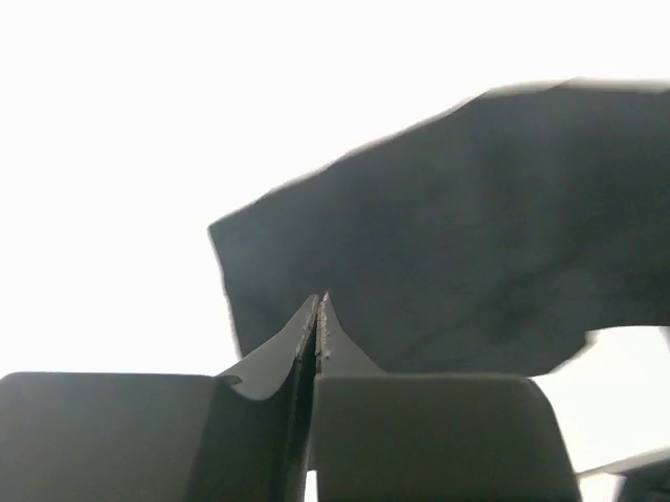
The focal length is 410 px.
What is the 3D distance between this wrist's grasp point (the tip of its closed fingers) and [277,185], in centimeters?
11.4

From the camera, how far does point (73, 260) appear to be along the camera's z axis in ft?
0.757

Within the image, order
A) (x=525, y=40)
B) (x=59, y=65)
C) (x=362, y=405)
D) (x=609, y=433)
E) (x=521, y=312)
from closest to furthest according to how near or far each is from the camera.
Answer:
(x=362, y=405) < (x=59, y=65) < (x=525, y=40) < (x=521, y=312) < (x=609, y=433)

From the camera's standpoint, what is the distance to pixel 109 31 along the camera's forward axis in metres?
0.197

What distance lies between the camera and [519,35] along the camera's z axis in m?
0.247

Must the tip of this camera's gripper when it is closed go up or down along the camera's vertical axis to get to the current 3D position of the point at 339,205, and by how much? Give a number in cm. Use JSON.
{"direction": "up", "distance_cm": 4.8}

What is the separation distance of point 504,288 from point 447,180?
0.097m

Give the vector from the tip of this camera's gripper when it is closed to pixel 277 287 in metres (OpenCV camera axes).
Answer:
(-0.031, 0.004, 0.118)

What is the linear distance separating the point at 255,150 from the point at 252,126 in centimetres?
1.3

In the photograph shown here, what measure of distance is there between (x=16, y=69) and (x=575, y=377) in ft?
1.505

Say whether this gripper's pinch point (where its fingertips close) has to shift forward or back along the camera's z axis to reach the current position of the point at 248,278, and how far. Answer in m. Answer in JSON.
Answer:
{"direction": "forward", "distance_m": 0.111}

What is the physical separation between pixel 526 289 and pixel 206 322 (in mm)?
232

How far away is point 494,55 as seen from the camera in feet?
0.812

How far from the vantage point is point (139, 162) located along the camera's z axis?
0.221 m

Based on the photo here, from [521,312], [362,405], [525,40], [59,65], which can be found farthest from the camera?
[521,312]

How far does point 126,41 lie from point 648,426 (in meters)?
0.568

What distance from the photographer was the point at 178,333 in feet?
0.859

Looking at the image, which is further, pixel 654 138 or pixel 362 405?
pixel 654 138

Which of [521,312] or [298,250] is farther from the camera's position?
[521,312]

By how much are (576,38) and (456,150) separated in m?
0.102

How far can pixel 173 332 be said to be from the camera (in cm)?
26.1

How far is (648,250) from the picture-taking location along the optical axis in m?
0.302

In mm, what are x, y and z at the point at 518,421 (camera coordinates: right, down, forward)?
(14, 13, 32)

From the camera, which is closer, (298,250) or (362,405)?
(362,405)

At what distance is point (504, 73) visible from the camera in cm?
25.3

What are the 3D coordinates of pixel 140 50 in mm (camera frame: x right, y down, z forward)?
(-97, -102, 203)

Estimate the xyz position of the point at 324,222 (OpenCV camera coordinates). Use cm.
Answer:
(-0.7, -2.1, 25.9)
